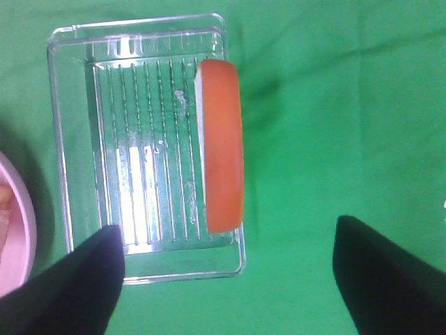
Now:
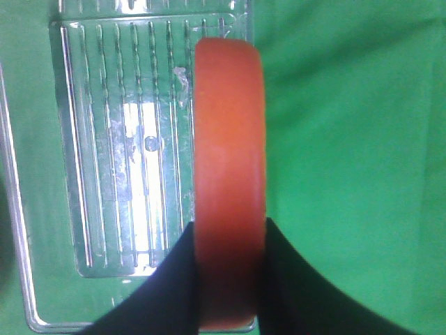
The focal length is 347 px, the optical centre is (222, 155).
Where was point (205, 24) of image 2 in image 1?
[196, 60]
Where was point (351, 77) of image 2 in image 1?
[302, 92]
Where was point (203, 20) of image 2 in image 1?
[195, 58]
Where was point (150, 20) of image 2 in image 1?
[157, 60]
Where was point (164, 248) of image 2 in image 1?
[171, 228]
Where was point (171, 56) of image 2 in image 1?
[172, 83]
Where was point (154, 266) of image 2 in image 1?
[163, 244]
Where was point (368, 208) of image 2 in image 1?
[323, 188]
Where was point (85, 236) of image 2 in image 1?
[109, 221]
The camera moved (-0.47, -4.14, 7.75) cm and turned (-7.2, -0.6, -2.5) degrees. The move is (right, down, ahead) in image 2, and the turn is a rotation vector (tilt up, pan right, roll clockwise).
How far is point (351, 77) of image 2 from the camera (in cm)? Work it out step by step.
Same point in image 1: (302, 92)
Lens distortion: small
With the camera's turn undone = (302, 92) rotated by (7.2, 0.6, 2.5) degrees = (312, 49)
Parallax in x = 312 - 351 = -39 px
Pixels from centre = 312 - 222 = 90 px
Depth = (focal length × move right - pixels from centre × move ahead) / parallax = (347 × (-0.47) - 90 × 7.75) / (-39) = (-163.09 - 697.5) / (-39) = -860.59 / (-39) = 22.1 cm
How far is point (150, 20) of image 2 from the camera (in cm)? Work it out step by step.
Same point in image 1: (157, 60)
Lens distortion: small
With the camera's turn undone = (157, 60) rotated by (7.2, 0.6, 2.5) degrees = (163, 9)
Parallax in x = 163 - 150 = 13 px
Pixels from centre = 163 - 222 = -59 px
Depth = (focal length × move right - pixels from centre × move ahead) / parallax = (347 × (-0.47) - (-59) × 7.75) / 13 = (-163.09 - (-457.25)) / 13 = 294.16 / 13 = 22.6 cm
